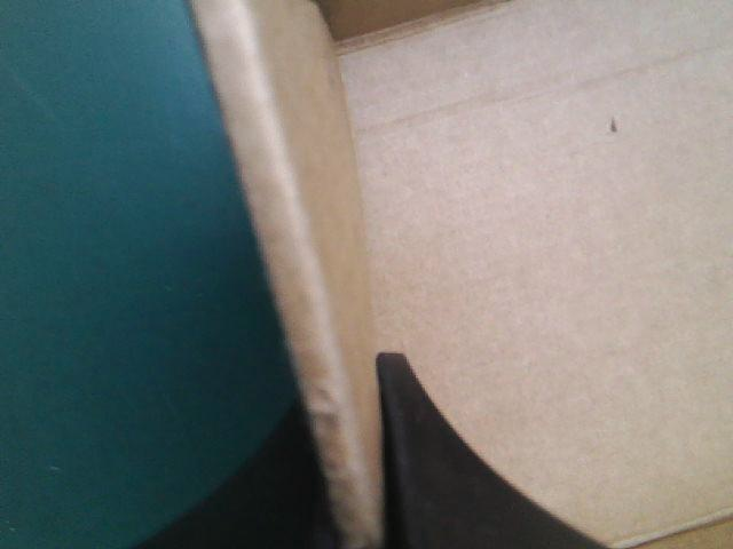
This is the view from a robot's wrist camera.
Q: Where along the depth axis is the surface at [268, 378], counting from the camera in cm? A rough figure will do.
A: About 18 centimetres.
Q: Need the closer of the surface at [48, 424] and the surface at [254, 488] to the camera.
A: The surface at [254, 488].
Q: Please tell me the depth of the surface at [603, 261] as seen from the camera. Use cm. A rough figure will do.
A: About 17 centimetres.
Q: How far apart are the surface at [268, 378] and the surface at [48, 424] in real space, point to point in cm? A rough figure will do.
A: About 7 centimetres.
